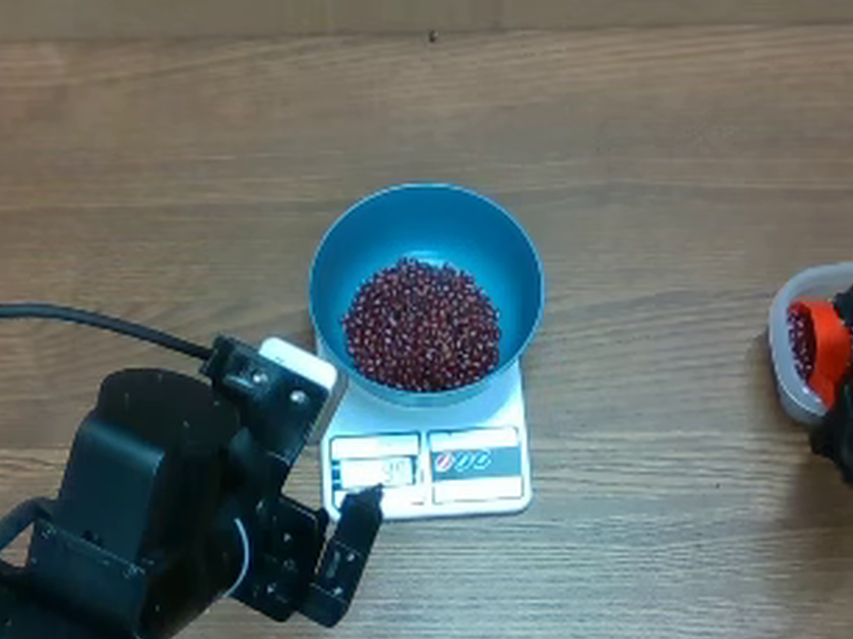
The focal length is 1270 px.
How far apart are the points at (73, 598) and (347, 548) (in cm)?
15.6
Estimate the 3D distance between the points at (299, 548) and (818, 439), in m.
0.44
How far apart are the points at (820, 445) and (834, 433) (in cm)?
1.2
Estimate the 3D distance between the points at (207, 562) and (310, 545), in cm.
5.9
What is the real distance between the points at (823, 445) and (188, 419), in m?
0.54
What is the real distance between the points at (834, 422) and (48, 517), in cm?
56.3
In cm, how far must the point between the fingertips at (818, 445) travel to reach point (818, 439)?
0.9
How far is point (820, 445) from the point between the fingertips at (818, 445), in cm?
1.0
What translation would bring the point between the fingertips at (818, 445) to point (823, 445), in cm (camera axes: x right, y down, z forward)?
-0.1, 0.0, -1.4
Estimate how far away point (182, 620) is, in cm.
55.5
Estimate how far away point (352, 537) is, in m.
0.63
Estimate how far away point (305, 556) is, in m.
0.61
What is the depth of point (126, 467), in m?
0.48
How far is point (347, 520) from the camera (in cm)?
62.6
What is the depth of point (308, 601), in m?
0.64
